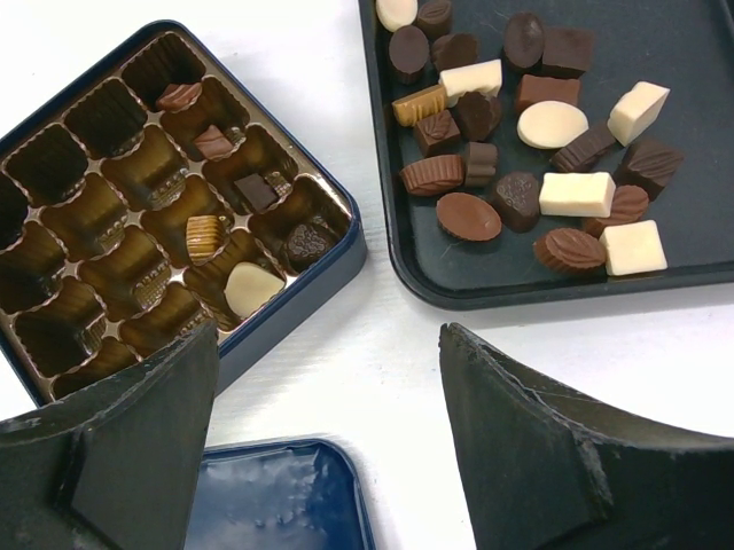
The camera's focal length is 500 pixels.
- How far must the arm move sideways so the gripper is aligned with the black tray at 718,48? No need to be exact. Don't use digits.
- right: twenty-four centimetres
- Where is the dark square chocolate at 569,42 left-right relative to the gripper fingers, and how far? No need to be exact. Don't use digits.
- right: fourteen centimetres
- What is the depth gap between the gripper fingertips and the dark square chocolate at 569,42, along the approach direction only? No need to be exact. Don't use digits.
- twenty-one centimetres
